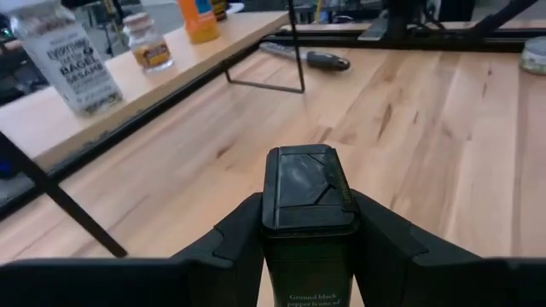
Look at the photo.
Camera distance of the spot at pixel <123, 159> (mm)? A rough figure will do. Format: JSON
Answer:
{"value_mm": 447}
Where along the depth axis is the spot at pixel <134, 24>, counting from the camera (mm)? A rough figure will do. Format: JSON
Answer:
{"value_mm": 307}
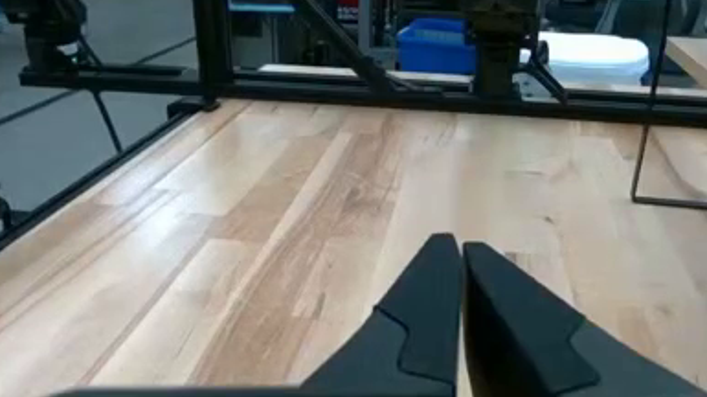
Camera distance of the spot at pixel <619, 153> (mm)? A rough figure will do. Format: JSON
Answer:
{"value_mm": 620}
Where along the depth axis is the spot at pixel <100, 195>, counting from the camera (mm)? A rough figure will do. Format: JSON
Answer:
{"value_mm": 539}
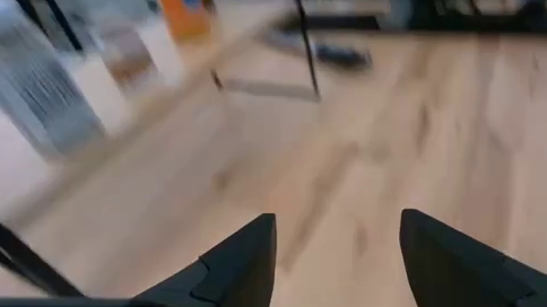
Camera distance of the spot at pixel <353, 194> (mm)? A rough figure will do. Format: JSON
Answer:
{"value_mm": 391}
Where along the depth axis is the spot at pixel <288, 278>, counting from the camera (mm)? A rough figure will do. Format: JSON
Answer:
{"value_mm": 328}
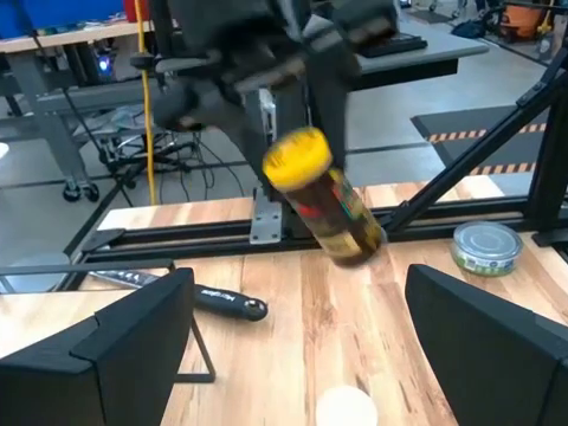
Camera distance of the spot at pixel <361, 159> (mm)? A rough figure will do. Format: JSON
Answer:
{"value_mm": 2496}
Where along the depth axis is the spot at pixel <107, 127>, counting from the camera (mm)? A rough figure will do. Format: JSON
Answer:
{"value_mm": 2275}
